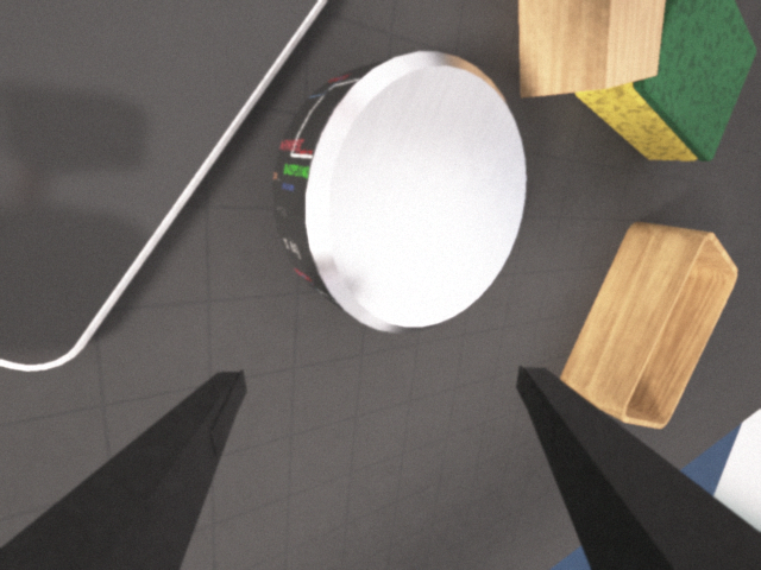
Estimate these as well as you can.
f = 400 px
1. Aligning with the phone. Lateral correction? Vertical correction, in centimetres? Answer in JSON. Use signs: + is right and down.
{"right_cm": -6.4, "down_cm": -5.8}
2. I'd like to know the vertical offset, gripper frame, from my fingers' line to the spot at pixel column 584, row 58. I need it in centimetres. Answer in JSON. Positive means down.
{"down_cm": -8.2}
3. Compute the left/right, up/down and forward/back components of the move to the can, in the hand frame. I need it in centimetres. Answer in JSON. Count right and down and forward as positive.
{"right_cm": 0.6, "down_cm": -4.5, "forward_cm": 2.6}
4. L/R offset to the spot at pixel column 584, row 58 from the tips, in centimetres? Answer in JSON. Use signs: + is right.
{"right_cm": 7.5}
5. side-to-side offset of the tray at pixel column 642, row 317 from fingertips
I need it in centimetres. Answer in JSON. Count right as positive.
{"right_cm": 15.6}
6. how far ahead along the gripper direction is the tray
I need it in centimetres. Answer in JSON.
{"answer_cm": 12.2}
